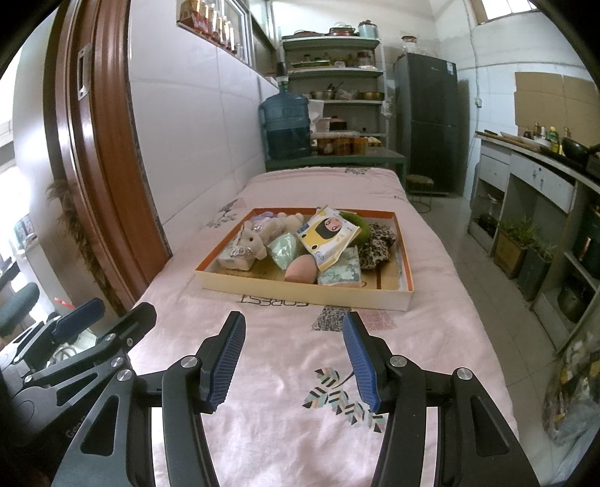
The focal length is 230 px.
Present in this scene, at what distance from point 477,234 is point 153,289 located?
178.8cm

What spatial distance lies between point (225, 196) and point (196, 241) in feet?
0.963

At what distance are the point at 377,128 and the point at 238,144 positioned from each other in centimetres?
196.6

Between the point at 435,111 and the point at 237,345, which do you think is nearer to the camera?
the point at 237,345

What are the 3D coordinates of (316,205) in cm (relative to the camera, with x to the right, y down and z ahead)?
(5.1, -12.5, 56.4)

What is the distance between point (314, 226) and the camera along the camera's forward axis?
36.5 cm

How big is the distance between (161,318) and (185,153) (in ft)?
1.262

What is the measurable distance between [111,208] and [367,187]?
0.650 m

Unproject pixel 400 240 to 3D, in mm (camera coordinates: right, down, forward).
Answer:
(171, -26, 353)

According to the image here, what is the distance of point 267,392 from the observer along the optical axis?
19.2cm

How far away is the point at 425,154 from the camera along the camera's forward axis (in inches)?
72.85

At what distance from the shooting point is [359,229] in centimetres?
29.7

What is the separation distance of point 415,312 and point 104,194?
1.588ft

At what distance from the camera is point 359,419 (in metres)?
0.160

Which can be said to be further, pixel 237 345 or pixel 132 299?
pixel 132 299

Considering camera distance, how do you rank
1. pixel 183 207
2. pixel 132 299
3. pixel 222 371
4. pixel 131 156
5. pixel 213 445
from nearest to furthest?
pixel 222 371
pixel 213 445
pixel 131 156
pixel 132 299
pixel 183 207

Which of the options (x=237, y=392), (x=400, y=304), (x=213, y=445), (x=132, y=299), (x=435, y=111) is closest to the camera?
(x=213, y=445)

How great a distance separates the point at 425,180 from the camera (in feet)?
5.443

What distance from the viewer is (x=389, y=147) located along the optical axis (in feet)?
6.899

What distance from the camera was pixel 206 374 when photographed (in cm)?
6.8

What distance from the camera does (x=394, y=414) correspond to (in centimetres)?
5.0

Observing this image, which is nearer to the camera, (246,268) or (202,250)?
(246,268)

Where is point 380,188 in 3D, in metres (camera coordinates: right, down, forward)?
(0.255, -0.205, 0.644)
